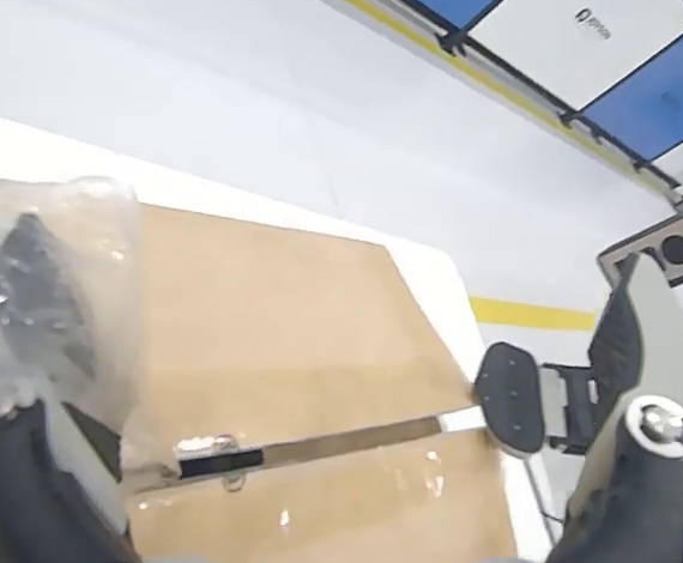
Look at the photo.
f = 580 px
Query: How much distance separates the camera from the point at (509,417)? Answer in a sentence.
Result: I'd say 30cm.
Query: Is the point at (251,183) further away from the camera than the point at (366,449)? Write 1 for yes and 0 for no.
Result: 1
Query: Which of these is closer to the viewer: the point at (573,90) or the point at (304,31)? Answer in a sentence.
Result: It's the point at (304,31).
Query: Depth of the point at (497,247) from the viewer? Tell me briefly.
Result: Around 235cm.
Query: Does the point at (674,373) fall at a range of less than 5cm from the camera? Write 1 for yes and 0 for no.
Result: 0
